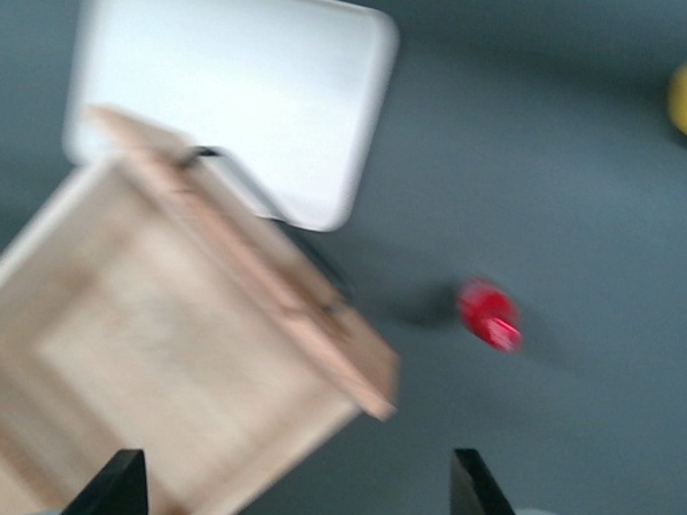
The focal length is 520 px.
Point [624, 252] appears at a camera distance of 610 mm.
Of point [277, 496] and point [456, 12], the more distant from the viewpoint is point [277, 496].
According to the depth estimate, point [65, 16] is 653 mm from the camera.
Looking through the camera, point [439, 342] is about 653 mm away.
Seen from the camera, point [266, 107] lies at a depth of 645 mm.
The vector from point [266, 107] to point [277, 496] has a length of 524 mm.
